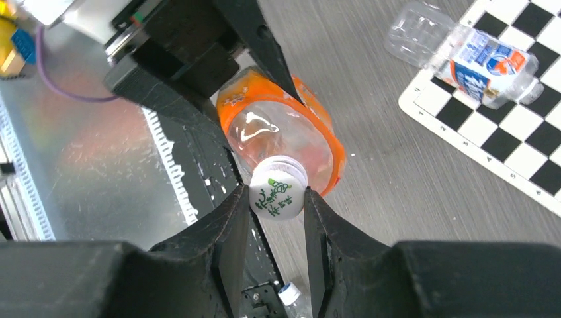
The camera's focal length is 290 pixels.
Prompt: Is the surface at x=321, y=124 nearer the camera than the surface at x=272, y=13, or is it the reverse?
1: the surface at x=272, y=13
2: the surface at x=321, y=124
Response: 2

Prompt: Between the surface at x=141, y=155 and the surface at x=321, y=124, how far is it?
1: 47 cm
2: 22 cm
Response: 1

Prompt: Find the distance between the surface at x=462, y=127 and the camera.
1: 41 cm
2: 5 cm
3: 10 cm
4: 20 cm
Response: 1

